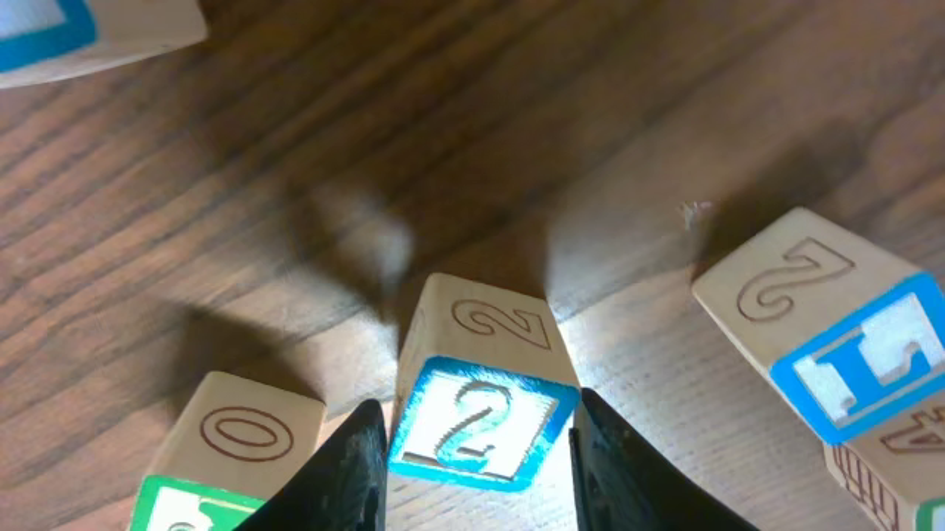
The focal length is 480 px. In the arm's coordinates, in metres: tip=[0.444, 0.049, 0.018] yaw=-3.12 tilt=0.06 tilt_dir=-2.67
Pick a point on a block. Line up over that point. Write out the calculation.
Block: at (488, 378)
Where the gripper would land: (466, 438)
Gap right in the image ≈ 0.003 m
Gap up in the image ≈ 0.018 m
Image right, in the arm's axes = (cos(yaw), sin(yaw)) = (cos(-3.12), sin(-3.12)) = (-1.000, -0.022)
Image up, in the arm's axes = (-sin(yaw), cos(yaw)) = (0.022, -1.000)
Move = gap right × image right + gap up × image up = 0.003 × (-1.000, -0.022) + 0.018 × (0.022, -1.000) = (-0.003, -0.018) m
New position = tip + move = (0.444, 0.049) + (-0.003, -0.018) = (0.441, 0.031) m
Distance to move = √((-0.003)² + (-0.018)²) = 0.018 m
Lined up before the move (within 0.02 m)? 0.018 < 0.02, so yes
